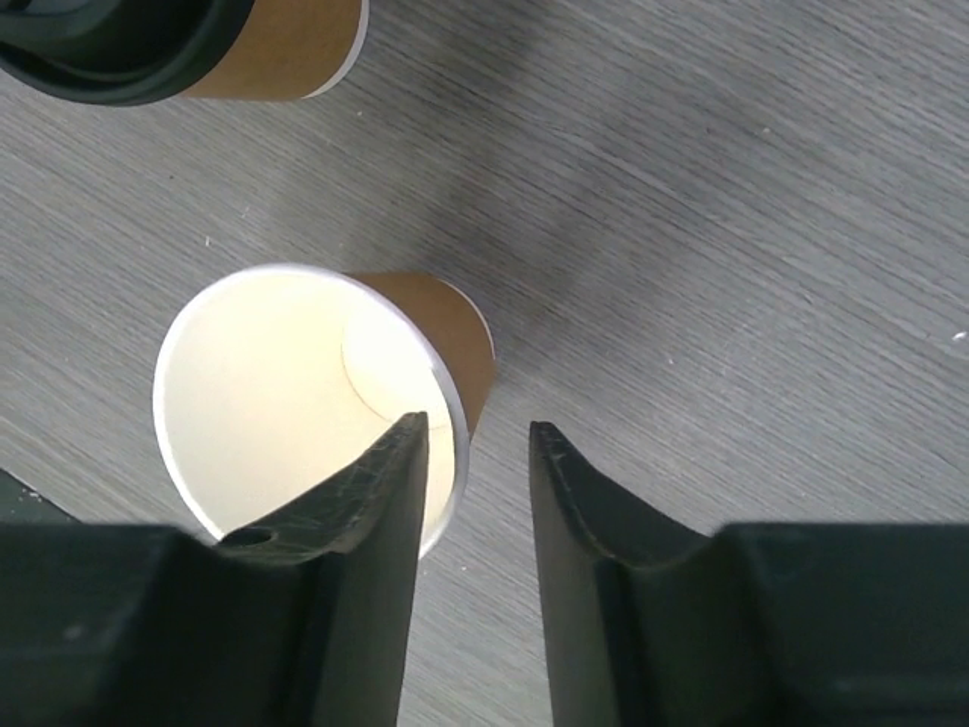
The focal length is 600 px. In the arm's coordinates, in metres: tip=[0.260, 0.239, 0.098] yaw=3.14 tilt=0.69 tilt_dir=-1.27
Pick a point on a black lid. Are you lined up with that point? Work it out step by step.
Black lid: pixel (88, 52)
Going straight down, the gripper lands at: (530, 363)
Gap right in the image ≈ -0.081 m
Gap up in the image ≈ 0.088 m
Image right, in the arm's axes = (cos(yaw), sin(yaw)) = (cos(3.14), sin(3.14)) = (-1.000, 0.002)
Image up, in the arm's axes = (-sin(yaw), cos(yaw)) = (-0.002, -1.000)
Move = gap right × image right + gap up × image up = -0.081 × (-1.000, 0.002) + 0.088 × (-0.002, -1.000) = (0.081, -0.088) m
New position = tip + move = (0.260, 0.239) + (0.081, -0.088) = (0.341, 0.151) m
Distance to move = √(0.081² + (-0.088)²) = 0.120 m
Lined up (within 0.02 m)? 0.120 ≥ 0.02, so no
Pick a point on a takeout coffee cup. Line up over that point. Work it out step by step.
Takeout coffee cup: pixel (291, 364)
Going straight down, the gripper lands at: (530, 363)
Gap right in the image ≈ -0.071 m
Gap up in the image ≈ 0.006 m
Image right, in the arm's axes = (cos(yaw), sin(yaw)) = (cos(3.14), sin(3.14)) = (-1.000, 0.002)
Image up, in the arm's axes = (-sin(yaw), cos(yaw)) = (-0.002, -1.000)
Move = gap right × image right + gap up × image up = -0.071 × (-1.000, 0.002) + 0.006 × (-0.002, -1.000) = (0.071, -0.006) m
New position = tip + move = (0.260, 0.239) + (0.071, -0.006) = (0.331, 0.233) m
Distance to move = √(0.071² + (-0.006)²) = 0.071 m
Lined up before the move (within 0.02 m)? 0.071 ≥ 0.02, so no
